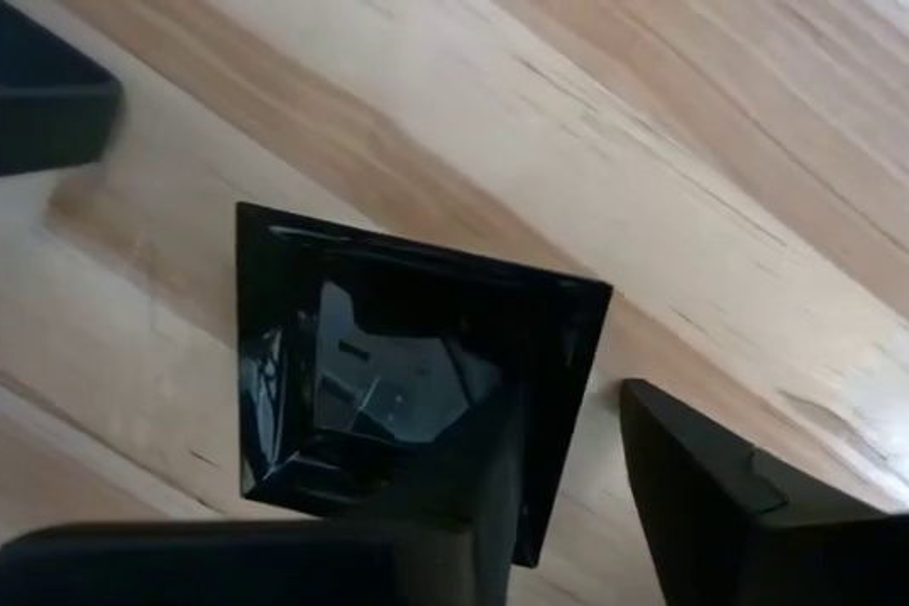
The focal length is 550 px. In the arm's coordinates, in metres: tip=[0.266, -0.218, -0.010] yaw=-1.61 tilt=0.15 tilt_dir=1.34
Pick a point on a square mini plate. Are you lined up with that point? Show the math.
Square mini plate: pixel (398, 381)
Going straight down, the gripper lands at: (581, 393)
Offset right in the image: about -0.038 m
Offset up in the image: about 0.001 m
Image right, in the arm's axes = (cos(yaw), sin(yaw)) = (cos(-1.61), sin(-1.61)) = (-0.039, -0.999)
Image up, in the arm's axes = (-sin(yaw), cos(yaw)) = (0.999, -0.039)
Move = offset right * image right + offset up * image up = -0.038 * (-0.039, -0.999) + 0.001 * (0.999, -0.039) = (0.002, 0.038) m
Target = tip + move = (0.266, -0.218) + (0.002, 0.038) = (0.268, -0.180) m
Distance to move = sqrt(0.002^2 + 0.038^2) = 0.038 m
Lined up (within 0.02 m)? 0.038 >= 0.02, so no
